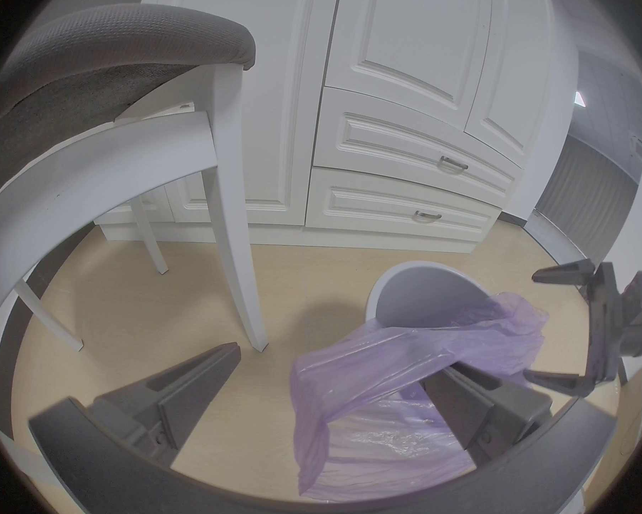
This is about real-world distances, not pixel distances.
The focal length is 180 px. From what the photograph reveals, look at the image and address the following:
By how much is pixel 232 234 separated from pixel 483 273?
0.933 meters

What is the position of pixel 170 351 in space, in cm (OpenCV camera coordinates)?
(-31.6, 19.7, 29.2)

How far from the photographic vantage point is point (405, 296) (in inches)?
10.26

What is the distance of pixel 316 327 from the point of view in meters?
0.400

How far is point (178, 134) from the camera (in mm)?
76

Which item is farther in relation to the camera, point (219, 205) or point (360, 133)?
point (360, 133)

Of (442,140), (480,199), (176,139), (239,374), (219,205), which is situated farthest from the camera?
(480,199)

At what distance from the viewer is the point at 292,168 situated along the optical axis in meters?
0.419

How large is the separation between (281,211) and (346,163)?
21.8cm

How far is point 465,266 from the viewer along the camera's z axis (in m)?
0.655

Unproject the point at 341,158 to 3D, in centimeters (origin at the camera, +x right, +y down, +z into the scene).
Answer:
(4.9, -23.7, 41.3)

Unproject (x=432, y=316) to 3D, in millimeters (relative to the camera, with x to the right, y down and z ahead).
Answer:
(189, 102, 276)

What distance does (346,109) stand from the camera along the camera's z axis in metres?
0.334

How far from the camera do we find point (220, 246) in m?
0.169

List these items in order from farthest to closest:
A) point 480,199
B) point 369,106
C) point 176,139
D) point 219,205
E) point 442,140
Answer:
point 480,199, point 442,140, point 369,106, point 219,205, point 176,139

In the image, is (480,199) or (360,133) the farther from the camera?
(480,199)

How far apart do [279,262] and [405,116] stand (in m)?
0.510

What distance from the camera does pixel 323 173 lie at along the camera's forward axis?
0.436 meters

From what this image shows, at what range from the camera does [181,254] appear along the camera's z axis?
493 mm

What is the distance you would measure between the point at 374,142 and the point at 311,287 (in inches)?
15.66

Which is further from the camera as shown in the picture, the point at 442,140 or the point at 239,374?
the point at 442,140

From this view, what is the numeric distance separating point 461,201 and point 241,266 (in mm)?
689

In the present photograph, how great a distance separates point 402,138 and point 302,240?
0.409m
